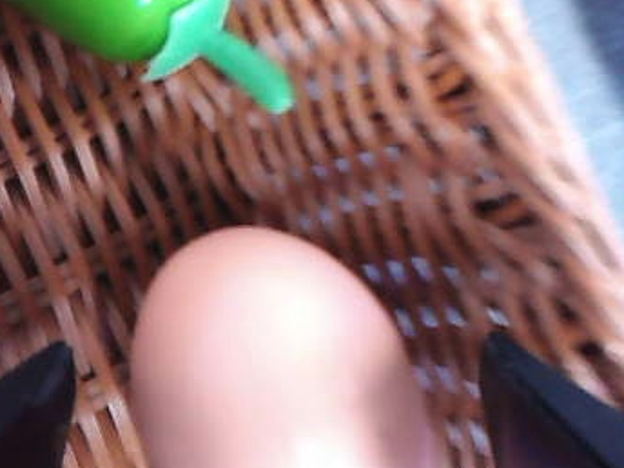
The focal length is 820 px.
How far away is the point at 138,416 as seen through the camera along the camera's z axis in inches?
5.20

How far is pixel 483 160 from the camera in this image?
12.3cm

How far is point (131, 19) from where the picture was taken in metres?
0.12

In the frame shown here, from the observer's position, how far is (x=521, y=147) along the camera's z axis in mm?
119

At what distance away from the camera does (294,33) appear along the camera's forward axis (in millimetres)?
133

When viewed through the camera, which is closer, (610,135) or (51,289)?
(51,289)

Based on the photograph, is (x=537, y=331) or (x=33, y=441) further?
(x=537, y=331)

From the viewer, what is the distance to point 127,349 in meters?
0.15

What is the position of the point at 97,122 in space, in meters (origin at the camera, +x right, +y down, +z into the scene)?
(-0.039, -0.020, 0.148)

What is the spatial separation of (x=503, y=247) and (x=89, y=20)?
7.1 cm

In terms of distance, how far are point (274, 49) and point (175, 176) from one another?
0.03 meters

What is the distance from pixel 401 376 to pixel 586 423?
3.5cm

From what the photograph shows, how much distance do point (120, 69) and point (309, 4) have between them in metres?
0.04

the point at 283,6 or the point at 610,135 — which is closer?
the point at 283,6

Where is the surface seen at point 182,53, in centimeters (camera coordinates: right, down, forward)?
(-2.0, -2.8, 12.4)

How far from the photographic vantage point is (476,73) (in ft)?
0.38

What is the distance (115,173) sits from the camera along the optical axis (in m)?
0.15

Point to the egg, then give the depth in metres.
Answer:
(283, 412), 0.120 metres
